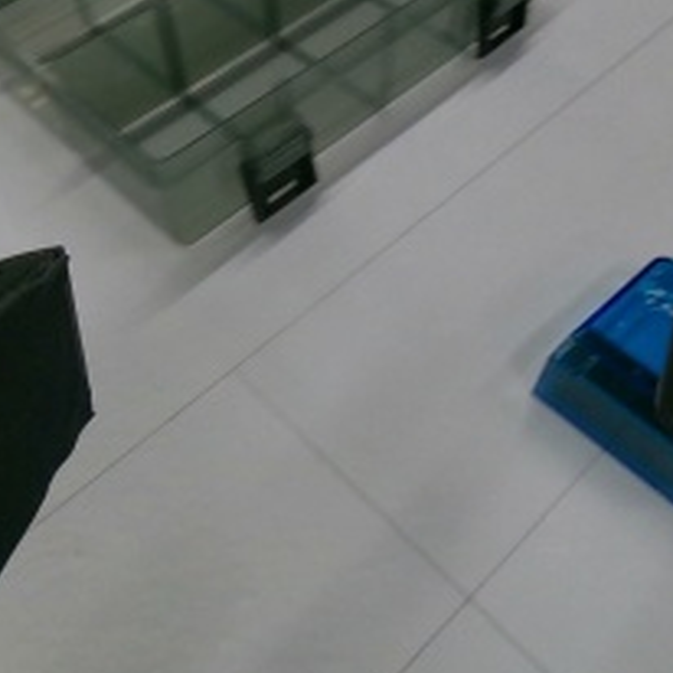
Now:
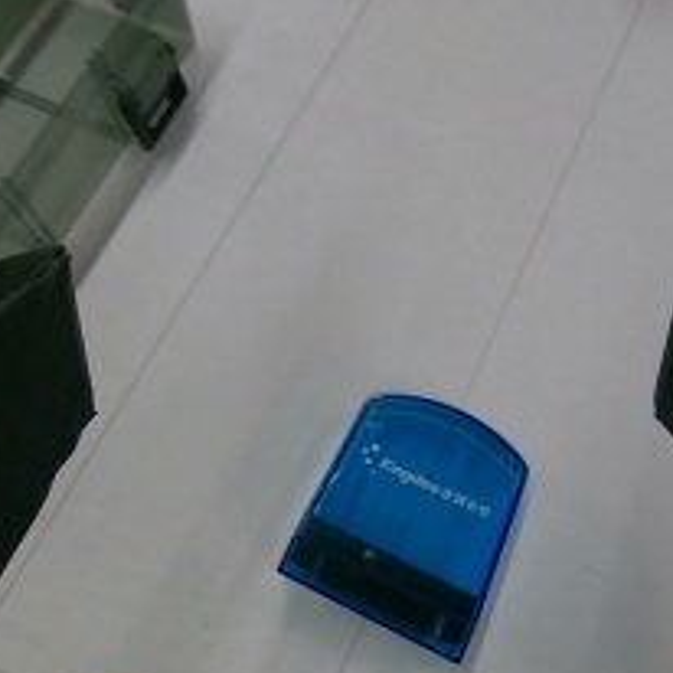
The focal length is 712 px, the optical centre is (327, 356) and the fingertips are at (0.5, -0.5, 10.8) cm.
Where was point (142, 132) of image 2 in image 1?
[482, 40]
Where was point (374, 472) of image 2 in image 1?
[653, 311]
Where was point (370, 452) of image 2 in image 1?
[654, 295]
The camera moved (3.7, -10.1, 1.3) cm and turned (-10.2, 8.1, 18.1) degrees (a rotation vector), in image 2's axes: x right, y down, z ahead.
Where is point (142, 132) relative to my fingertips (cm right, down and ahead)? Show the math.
In image 1: (482, 40)
Lens distortion: small
Corrected for the turn = (482, 40) rotated by (10.2, -8.1, -18.1) degrees = (255, -141)
Shift in y = -141 - 132 = -273 px
Pixels from centre = -141 - 356 = -497 px
Depth = (focal length × move down - pixels from centre × move ahead) / shift = (712 × (-10.1) - (-497) × 1.3) / (-273) = (-7191.2 - (-646.1)) / (-273) = -6545.1 / (-273) = 24.0 cm
Right of the camera = (x - centre x) × depth / focal length = (142 - 327) × 24.0 / 712 = -6.2 cm
Down from the camera = (y - centre y) × depth / focal length = (132 - 356) × 24.0 / 712 = -7.6 cm
From the fingertips = (right, down, depth) - fingertips = (-6.2, -7.6, 24.0) - (0.5, -0.5, 10.8) = (-6.7, -7.1, 13.2) cm
Between the fingers? no
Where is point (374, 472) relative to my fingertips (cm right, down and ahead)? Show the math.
In image 1: (653, 311)
Lens distortion: small
Corrected for the turn = (653, 311) rotated by (10.2, -8.1, -18.1) degrees = (500, 105)
Shift in y = 105 - 472 = -367 px
Pixels from centre = 105 - 356 = -251 px
Depth = (focal length × move down - pixels from centre × move ahead) / shift = (712 × (-10.1) - (-251) × 1.3) / (-367) = (-7191.2 - (-326.3)) / (-367) = -6864.9 / (-367) = 18.7 cm
Right of the camera = (x - centre x) × depth / focal length = (374 - 327) × 18.7 / 712 = 1.2 cm
Down from the camera = (y - centre y) × depth / focal length = (472 - 356) × 18.7 / 712 = 3.0 cm
From the fingertips = (right, down, depth) - fingertips = (1.2, 3.0, 18.7) - (0.5, -0.5, 10.8) = (0.7, 3.5, 7.9) cm
Between the fingers? no
